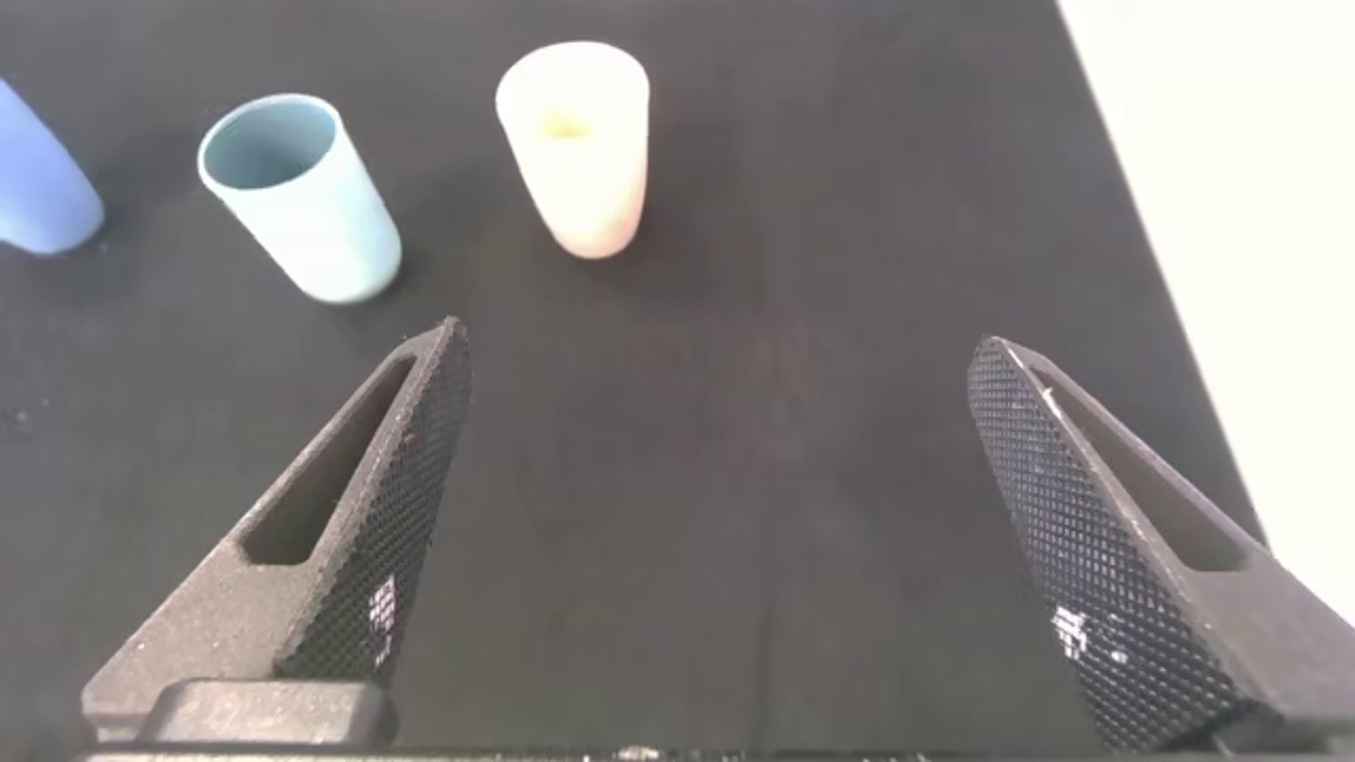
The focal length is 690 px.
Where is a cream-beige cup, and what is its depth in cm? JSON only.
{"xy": [572, 144], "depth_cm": 33.9}
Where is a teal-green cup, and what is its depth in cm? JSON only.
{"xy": [301, 191], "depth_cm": 33.7}
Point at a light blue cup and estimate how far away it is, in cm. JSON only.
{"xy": [39, 178], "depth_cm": 40.8}
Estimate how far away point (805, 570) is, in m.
0.340
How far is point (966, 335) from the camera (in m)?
0.402
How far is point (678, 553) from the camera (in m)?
0.346
